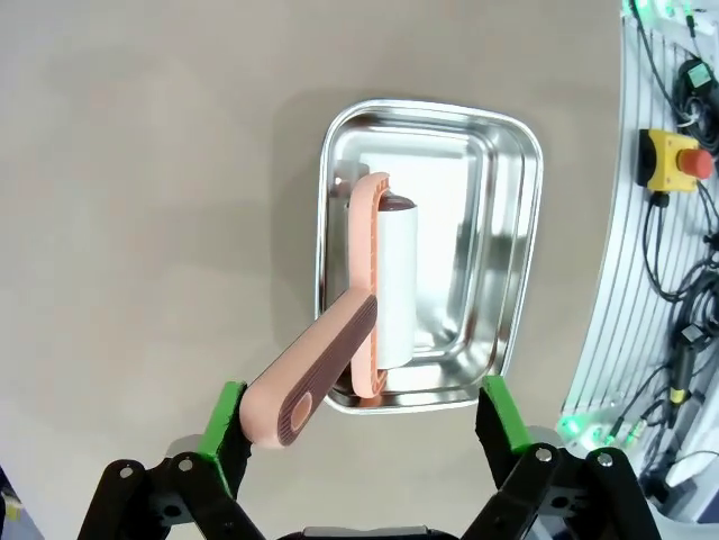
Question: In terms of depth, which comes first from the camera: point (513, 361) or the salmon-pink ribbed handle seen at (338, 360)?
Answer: The salmon-pink ribbed handle seen at (338, 360)

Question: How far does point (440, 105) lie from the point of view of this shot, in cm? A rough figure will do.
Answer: About 19 centimeters

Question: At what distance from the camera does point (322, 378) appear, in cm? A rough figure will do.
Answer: About 15 centimeters

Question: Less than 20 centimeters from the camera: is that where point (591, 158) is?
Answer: Nope

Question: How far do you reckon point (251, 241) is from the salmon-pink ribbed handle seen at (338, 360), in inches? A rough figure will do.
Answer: About 5 inches

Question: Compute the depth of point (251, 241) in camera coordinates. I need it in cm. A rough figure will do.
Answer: About 26 centimeters

